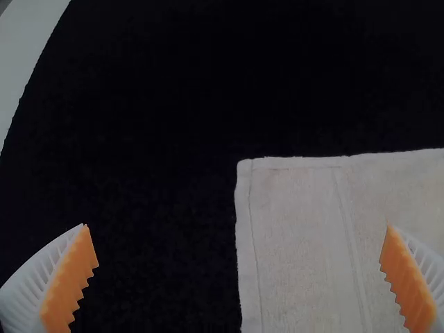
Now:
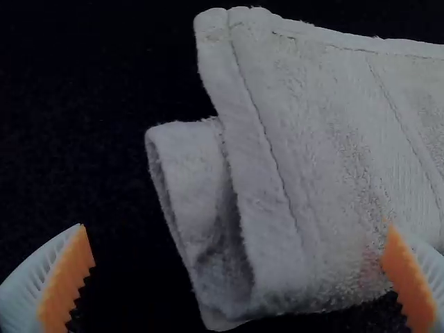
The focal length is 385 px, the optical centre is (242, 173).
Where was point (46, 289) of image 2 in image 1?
on the gripper
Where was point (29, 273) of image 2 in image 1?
on the gripper
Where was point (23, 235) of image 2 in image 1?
out of view
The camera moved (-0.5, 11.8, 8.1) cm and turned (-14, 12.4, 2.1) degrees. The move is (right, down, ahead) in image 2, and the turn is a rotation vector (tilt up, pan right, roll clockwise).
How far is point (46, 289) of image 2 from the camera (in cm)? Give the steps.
Match in image 1: it moves with the camera, so can't triangulate
Depth by eye ≈ 8.1 cm
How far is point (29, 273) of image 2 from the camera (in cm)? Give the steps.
Match in image 1: it moves with the camera, so can't triangulate
Depth by eye ≈ 8.1 cm
